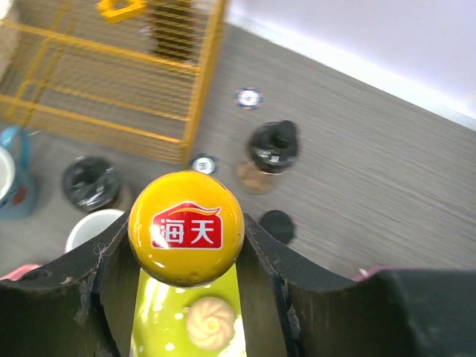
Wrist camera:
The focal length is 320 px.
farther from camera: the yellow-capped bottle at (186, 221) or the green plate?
green plate
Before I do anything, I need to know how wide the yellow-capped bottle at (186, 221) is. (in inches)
1.3
